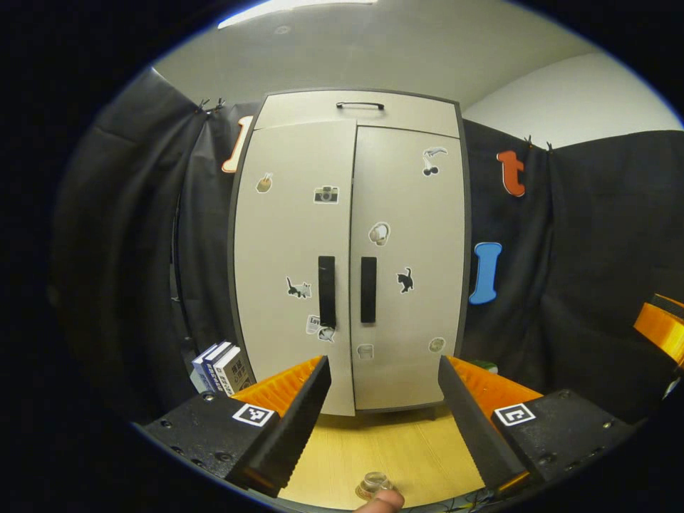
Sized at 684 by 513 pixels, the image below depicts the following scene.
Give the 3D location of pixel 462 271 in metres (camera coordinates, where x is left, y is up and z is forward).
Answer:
(-0.252, -0.037, 0.432)

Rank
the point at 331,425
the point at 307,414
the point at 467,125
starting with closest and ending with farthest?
1. the point at 307,414
2. the point at 331,425
3. the point at 467,125

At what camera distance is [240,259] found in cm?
44.1

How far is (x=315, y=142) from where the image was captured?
426mm

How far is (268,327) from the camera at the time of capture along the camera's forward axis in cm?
44.6

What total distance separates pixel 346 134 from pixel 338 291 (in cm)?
37.1

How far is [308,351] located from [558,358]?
3.772ft

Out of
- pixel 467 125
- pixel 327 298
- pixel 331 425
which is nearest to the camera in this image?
pixel 327 298

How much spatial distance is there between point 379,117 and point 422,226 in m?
0.309

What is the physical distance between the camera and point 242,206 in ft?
1.431

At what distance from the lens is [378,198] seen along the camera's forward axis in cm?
43.5

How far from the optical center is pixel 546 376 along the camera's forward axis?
25.72 inches

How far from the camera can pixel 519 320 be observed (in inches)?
33.29

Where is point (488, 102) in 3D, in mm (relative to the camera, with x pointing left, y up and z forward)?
(-1264, 1704, 1333)

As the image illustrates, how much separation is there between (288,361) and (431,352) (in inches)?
12.88

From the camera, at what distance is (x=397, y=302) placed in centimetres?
44.3

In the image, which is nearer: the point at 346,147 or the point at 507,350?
the point at 346,147

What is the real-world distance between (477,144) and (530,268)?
72.1cm

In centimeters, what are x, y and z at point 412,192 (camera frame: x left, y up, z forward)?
(-13.9, 15.0, 43.2)

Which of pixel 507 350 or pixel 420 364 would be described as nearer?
pixel 420 364

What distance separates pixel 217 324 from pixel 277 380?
0.876 metres

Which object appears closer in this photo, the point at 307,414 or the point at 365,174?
the point at 307,414

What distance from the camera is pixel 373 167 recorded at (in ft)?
1.420
